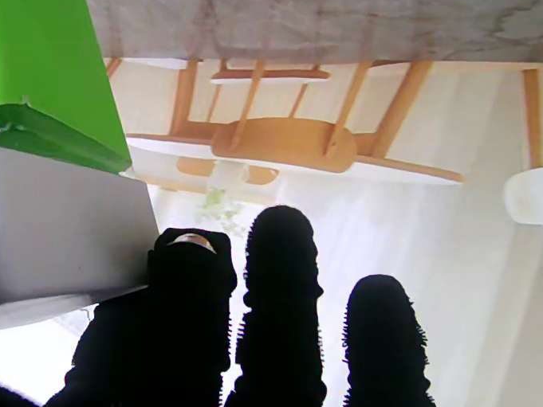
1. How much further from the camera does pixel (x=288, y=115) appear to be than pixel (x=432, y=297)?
Compared with pixel (x=432, y=297), pixel (x=288, y=115) is farther from the lens by 12.4 centimeters.
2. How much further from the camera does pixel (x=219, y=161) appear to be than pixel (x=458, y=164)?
Compared with pixel (x=458, y=164), pixel (x=219, y=161) is farther from the lens by 9.7 centimeters.
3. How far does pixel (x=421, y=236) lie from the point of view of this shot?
The range from the camera to pixel (x=421, y=236) is 41.1 centimeters.
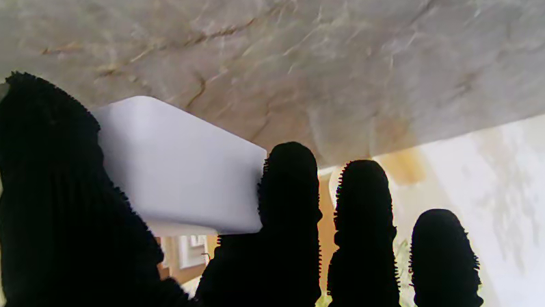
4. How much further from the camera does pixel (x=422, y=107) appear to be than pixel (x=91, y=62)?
Compared with pixel (x=91, y=62), pixel (x=422, y=107) is farther from the lens by 15.2 centimeters.
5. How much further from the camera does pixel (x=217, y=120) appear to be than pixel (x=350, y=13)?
Compared with pixel (x=350, y=13), pixel (x=217, y=120) is farther from the lens by 7.4 centimeters.
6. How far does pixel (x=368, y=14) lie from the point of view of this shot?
The range from the camera to pixel (x=368, y=14) is 19.1 centimeters.
